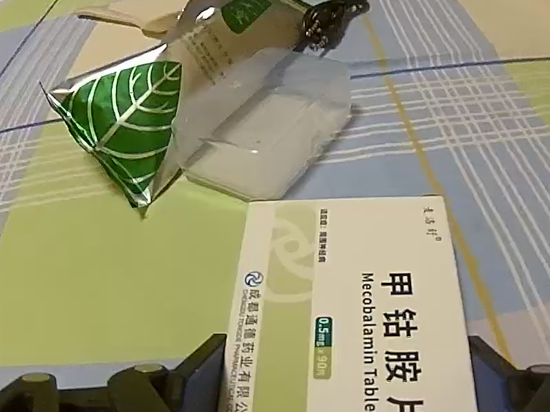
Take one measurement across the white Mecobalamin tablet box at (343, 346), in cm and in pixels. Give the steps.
Physical size ≈ 6.9 cm
Endpoints: (226, 345), (468, 348)
Size in the image = √((468 − 226)² + (348 − 345)²) = 242 px
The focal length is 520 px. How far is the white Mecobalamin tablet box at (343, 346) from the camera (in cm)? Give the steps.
Distance from the camera = focal length × physical size ÷ size in the image = 520 × 6.9 ÷ 242 = 14.8 cm
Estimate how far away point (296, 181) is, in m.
0.239
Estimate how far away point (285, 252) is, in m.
0.165
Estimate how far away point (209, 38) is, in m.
0.253
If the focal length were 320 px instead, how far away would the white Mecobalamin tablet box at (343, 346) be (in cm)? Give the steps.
Distance from the camera = focal length × physical size ÷ size in the image = 320 × 6.9 ÷ 242 = 9.1 cm
